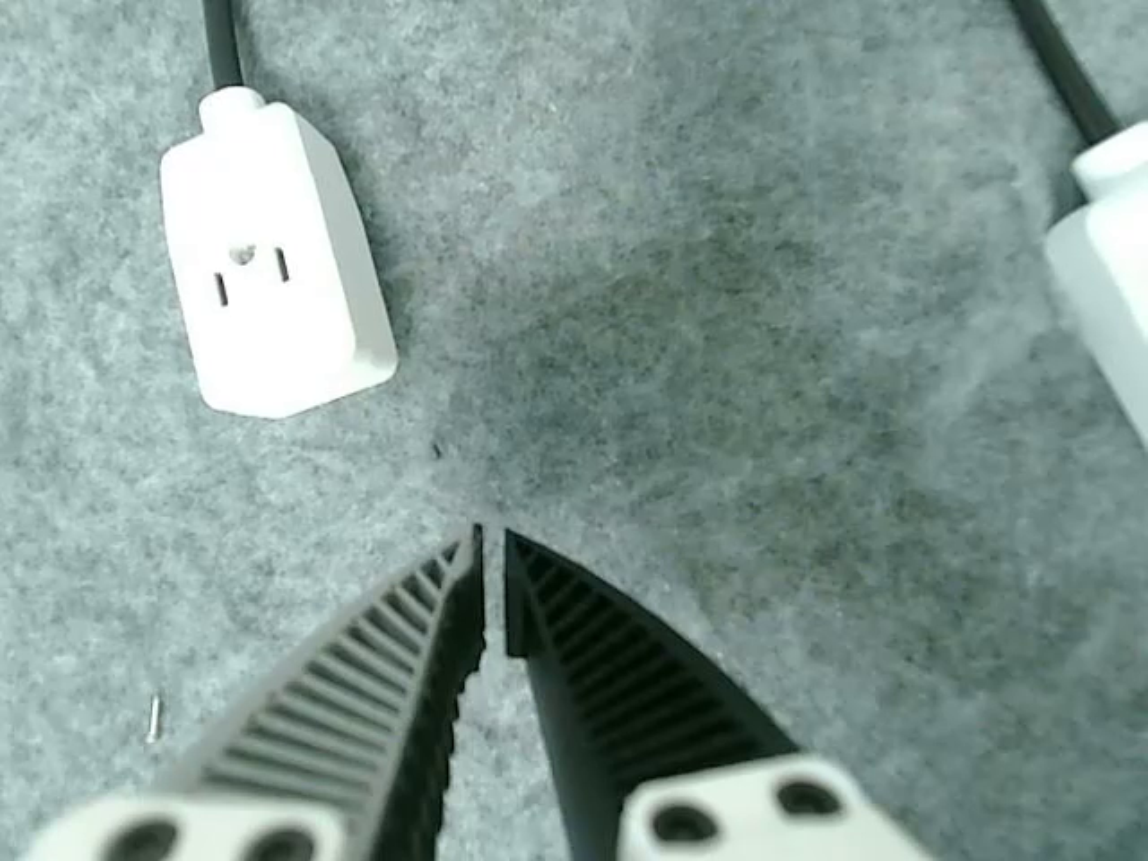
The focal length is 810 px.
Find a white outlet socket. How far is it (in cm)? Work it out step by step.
Location: (271, 269)
Opposite edges: (224, 88), (308, 407)
Span in pixels = sqrt((308 - 224)^2 + (407 - 88)^2) = 330 px
Physical span ≈ 5.8 cm
Distance from the camera = focal length * physical span / span in pixels = 810 * 5.8 / 330 = 14.2 cm
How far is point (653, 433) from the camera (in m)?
0.14
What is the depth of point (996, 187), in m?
0.13
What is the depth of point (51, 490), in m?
0.17
